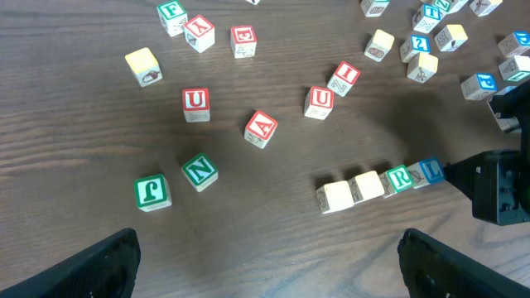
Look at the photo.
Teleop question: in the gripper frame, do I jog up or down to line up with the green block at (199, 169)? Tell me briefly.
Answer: It's down in the gripper's frame.
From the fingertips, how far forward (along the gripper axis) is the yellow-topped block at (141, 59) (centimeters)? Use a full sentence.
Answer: The fingertips would draw even with the yellow-topped block at (141, 59) after a forward move of 26.8 centimeters.
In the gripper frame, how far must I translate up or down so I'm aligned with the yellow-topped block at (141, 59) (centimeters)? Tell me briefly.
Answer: Go 2.8 centimeters up.
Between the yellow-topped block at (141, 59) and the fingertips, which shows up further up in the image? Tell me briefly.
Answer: The yellow-topped block at (141, 59) is further up in the image.
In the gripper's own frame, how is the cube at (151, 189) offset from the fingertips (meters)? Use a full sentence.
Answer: Shift 0.116 meters to the left, 0.084 meters down and 0.156 meters forward.
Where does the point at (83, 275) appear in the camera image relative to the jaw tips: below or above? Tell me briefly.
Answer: In the camera image, the point at (83, 275) is below the jaw tips.
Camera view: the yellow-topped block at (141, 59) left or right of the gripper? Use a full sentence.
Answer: Compared with the jaws, the yellow-topped block at (141, 59) is off to the left.
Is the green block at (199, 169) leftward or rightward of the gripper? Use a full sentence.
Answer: From the hand's current position, the green block at (199, 169) is to the left.
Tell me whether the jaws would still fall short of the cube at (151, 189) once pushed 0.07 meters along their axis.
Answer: yes
